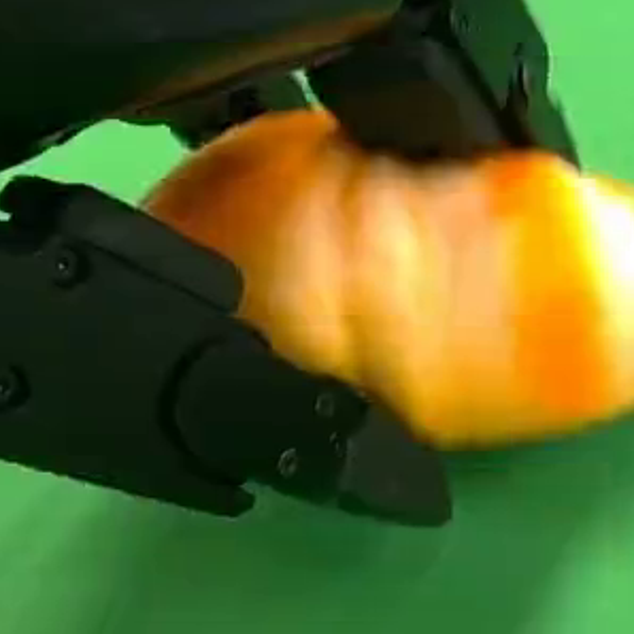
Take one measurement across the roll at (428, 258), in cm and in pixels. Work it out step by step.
Actual span ≈ 3.8 cm
Opposite edges: (399, 416), (446, 163)
Apparent span = √((446 − 399)² + (416 − 163)²) = 257 px
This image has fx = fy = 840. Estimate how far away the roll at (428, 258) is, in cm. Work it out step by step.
Depth = focal length × actual span / apparent span = 840 × 3.8 / 257 = 12.4 cm
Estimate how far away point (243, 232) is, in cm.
12.2
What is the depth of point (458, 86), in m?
0.118
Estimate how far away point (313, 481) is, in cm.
10.8
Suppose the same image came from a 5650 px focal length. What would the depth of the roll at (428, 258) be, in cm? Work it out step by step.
Depth = focal length × actual span / apparent span = 5650 × 3.8 / 257 = 83.5 cm
